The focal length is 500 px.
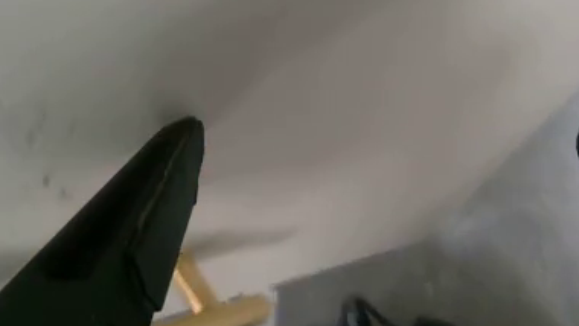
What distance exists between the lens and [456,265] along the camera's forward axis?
2.484 feet

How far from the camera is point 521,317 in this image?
70.8 centimetres

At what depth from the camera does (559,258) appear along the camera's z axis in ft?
2.235

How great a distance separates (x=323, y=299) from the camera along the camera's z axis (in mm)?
843

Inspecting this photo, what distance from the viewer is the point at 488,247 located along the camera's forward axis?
2.400 ft

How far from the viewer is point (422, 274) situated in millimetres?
780

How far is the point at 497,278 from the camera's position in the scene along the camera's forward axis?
28.59 inches

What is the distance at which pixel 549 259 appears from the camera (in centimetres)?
68.8

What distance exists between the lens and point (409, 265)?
0.793 metres
